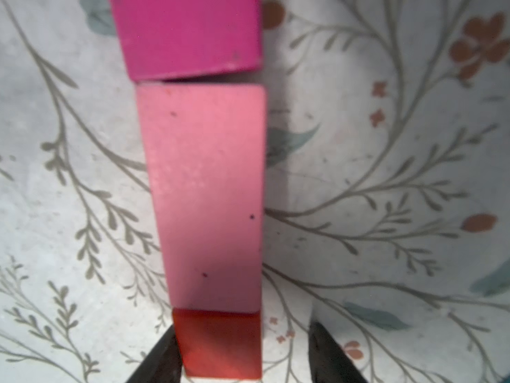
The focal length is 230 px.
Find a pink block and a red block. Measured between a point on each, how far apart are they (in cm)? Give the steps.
Pink block: pixel (209, 243), depth ≈ 6.2 cm
Red block: pixel (218, 338), depth ≈ 7.8 cm
Difference across the image ≈ 3.2 cm
Depth difference = 7.8 − 6.2 = 1.6 cm
Distance = √(difference across the image² + depth difference²) = √(3.2² + 1.6²) = 3.6 cm
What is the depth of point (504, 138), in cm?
6.1
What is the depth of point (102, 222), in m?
0.08
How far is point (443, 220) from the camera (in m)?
0.07
